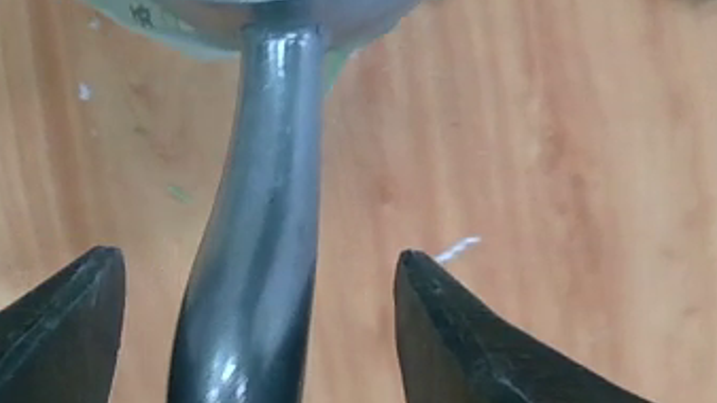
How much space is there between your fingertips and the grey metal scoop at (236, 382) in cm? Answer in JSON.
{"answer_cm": 3.9}
